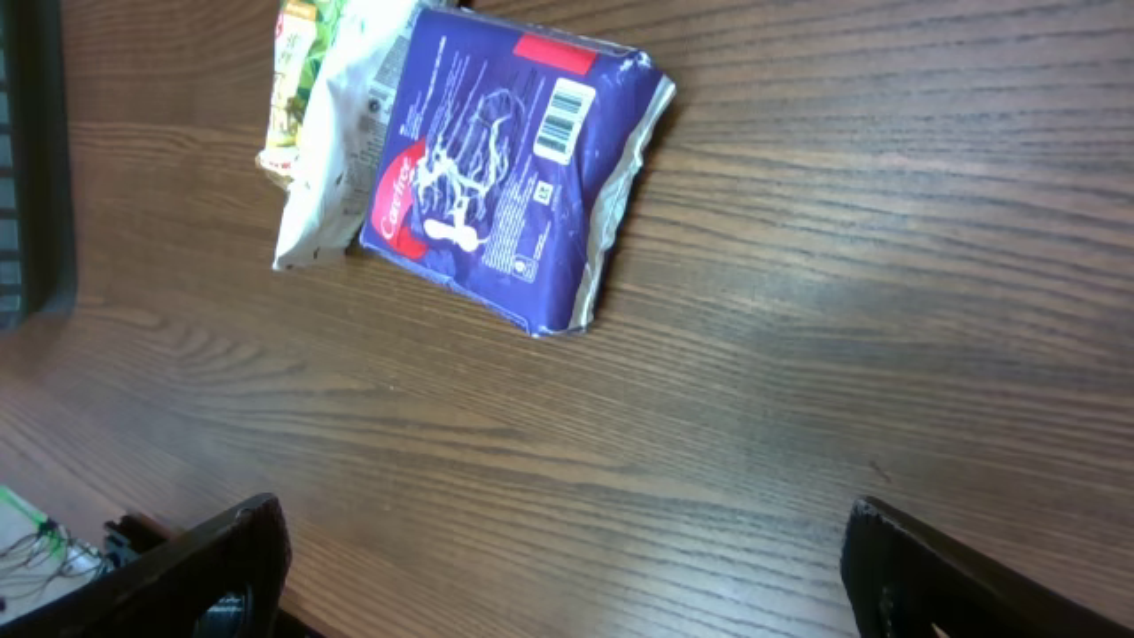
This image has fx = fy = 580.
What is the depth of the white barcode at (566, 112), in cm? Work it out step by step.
Actual size ≈ 3.2 cm
Opposite edges: (550, 158), (577, 83)
Apparent size = √((577 − 550)² + (158 − 83)²) = 80 px
Depth = focal length × actual size ÷ apparent size = 580 × 3.2 ÷ 80 = 23.2 cm
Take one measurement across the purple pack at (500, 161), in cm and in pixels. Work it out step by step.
Actual size ≈ 12.3 cm
Opposite edges: (390, 122), (625, 207)
Apparent size = √((625 − 390)² + (207 − 122)²) = 250 px
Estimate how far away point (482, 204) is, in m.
0.259
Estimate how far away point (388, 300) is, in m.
0.371
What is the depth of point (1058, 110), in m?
0.211
